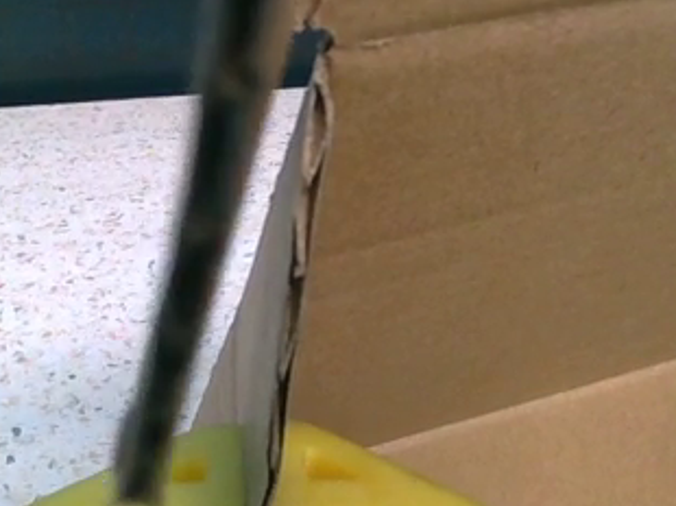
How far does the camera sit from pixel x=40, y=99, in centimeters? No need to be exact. Roughly 51 centimeters.
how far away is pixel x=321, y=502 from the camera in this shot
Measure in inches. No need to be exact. Maybe 3 inches.
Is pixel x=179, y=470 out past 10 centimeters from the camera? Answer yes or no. No.
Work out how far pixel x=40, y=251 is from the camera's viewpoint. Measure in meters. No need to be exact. The depth is 0.36 meters.
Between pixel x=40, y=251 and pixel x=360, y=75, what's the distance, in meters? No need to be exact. Estimated: 0.31 meters.
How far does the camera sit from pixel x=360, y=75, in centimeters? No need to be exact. About 8 centimeters.
